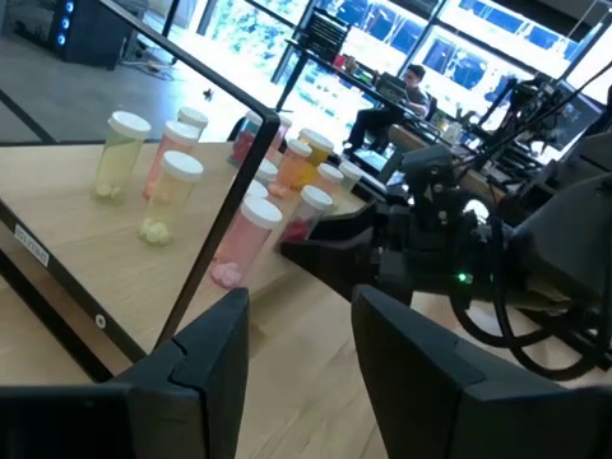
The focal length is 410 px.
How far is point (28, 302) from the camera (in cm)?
25.9
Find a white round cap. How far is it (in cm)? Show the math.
Location: (316, 198)
Endpoints: (303, 191), (330, 205)
Size in pixels = √((330 - 303)² + (205 - 191)²) = 30 px
Real size ≈ 2.5 cm
Distance = focal length · real size / size in pixels = 410 · 2.5 / 30 = 34.2 cm
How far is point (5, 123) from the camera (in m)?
1.99
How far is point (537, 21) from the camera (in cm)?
318.1
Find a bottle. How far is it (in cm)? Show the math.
Location: (129, 129)
Endpoints: (99, 199), (133, 115)
Size in pixels = √((133 - 99)² + (199 - 115)²) = 91 px
Real size ≈ 6.7 cm
Distance = focal length · real size / size in pixels = 410 · 6.7 / 91 = 30.2 cm
